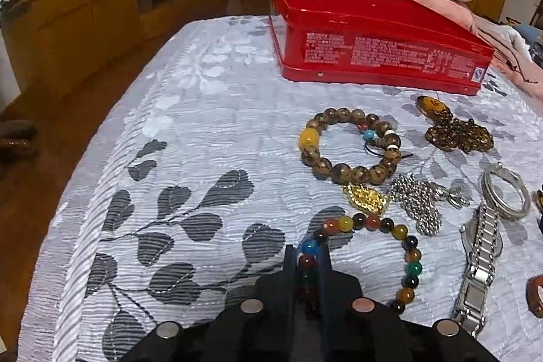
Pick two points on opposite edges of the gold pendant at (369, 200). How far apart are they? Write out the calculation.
Real size ≈ 2.5 cm
Edge pixels: (345, 195), (388, 205)
Size in pixels = sqrt((388 - 345)^2 + (205 - 195)^2) = 44 px
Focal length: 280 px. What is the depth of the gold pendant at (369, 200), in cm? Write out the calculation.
Distance from the camera = focal length * real size / size in pixels = 280 * 2.5 / 44 = 15.9 cm
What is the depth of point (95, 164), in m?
0.150
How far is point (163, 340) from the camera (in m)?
0.058
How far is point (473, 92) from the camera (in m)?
0.281
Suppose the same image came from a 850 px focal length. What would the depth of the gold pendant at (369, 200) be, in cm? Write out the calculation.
Distance from the camera = focal length * real size / size in pixels = 850 * 2.5 / 44 = 48.3 cm
